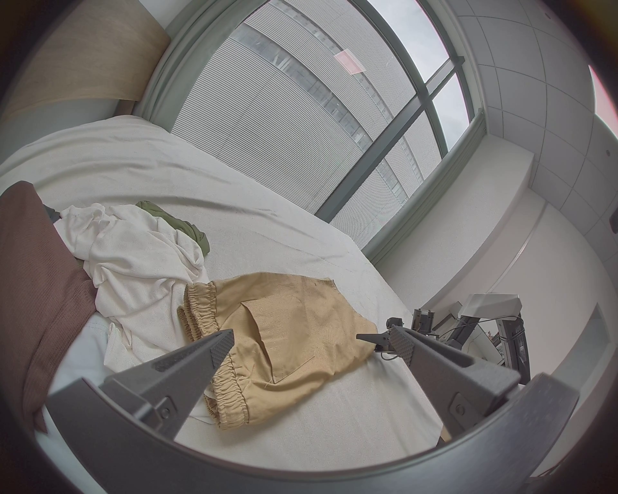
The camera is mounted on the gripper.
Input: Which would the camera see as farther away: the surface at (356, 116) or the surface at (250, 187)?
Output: surface at (356, 116)
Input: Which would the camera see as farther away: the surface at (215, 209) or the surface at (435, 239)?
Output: surface at (435, 239)
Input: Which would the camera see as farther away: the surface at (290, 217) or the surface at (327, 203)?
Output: surface at (327, 203)
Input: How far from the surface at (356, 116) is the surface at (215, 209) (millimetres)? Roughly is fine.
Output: 1322
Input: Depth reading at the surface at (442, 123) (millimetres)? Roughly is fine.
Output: 1221
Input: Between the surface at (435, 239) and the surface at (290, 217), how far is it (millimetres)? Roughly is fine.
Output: 1767
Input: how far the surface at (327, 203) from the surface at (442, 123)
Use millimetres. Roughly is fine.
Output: 1594
